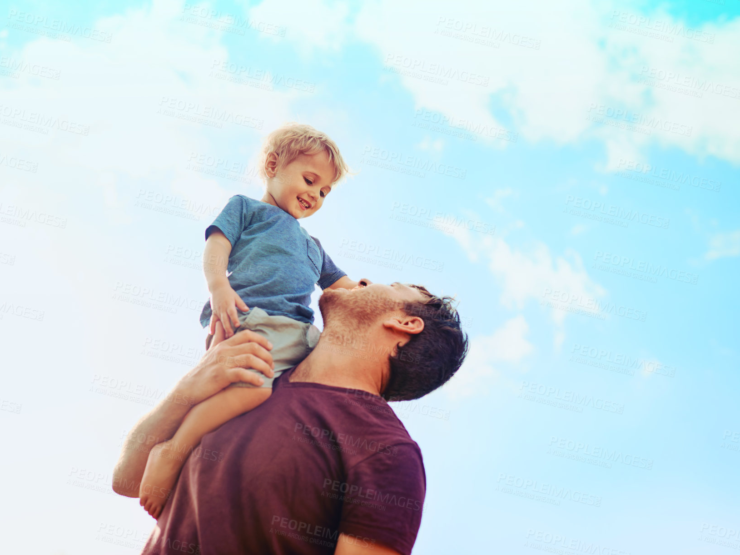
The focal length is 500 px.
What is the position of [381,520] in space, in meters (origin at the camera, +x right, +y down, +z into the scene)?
(0.05, 1.05, 2.16)

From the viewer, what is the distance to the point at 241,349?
263cm

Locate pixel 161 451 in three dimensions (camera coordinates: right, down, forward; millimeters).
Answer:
(-1038, 867, 2495)

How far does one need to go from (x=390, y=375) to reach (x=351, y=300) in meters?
0.52

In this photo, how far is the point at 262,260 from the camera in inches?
121

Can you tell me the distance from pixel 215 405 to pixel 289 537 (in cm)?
73

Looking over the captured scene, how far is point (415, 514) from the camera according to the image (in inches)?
88.6

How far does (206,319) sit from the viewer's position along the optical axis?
3047mm

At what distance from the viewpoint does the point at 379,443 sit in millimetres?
2443

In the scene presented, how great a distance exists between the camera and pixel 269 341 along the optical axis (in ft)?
9.13

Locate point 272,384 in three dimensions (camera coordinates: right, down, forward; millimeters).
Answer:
(-530, 578, 2719)

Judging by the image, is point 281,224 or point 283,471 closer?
point 283,471

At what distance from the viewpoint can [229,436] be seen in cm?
247

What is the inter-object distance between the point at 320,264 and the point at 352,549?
1.88 m

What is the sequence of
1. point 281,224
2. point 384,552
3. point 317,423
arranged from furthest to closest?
point 281,224 → point 317,423 → point 384,552

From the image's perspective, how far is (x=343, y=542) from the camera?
2166 millimetres

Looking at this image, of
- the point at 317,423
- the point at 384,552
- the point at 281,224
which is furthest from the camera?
the point at 281,224

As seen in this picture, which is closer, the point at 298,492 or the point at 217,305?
the point at 298,492

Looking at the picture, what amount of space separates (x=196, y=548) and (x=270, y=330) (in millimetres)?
1106

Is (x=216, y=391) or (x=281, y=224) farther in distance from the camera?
(x=281, y=224)

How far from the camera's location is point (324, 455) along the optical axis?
94.6 inches

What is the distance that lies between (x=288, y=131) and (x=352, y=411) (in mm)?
2158

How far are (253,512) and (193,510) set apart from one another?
30 cm
